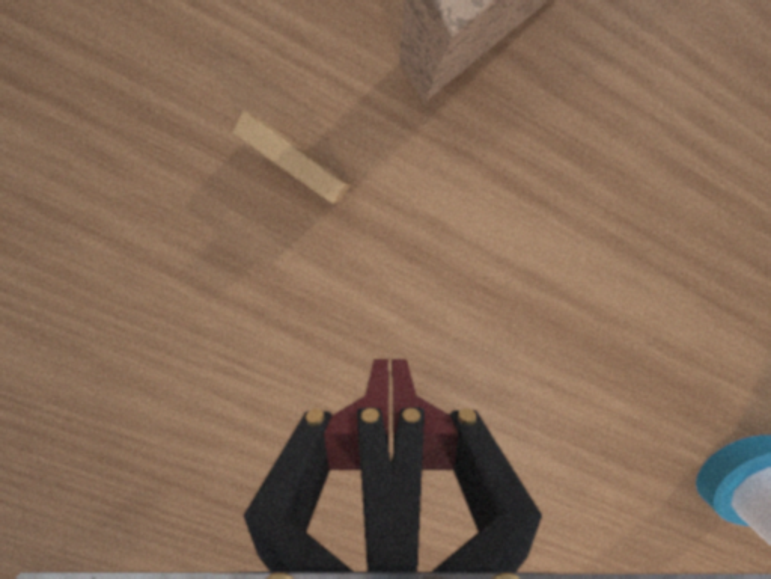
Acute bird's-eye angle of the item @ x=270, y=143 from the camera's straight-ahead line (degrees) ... 57
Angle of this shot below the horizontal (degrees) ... 71
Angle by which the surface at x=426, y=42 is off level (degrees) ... 90
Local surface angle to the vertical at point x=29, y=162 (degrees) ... 90
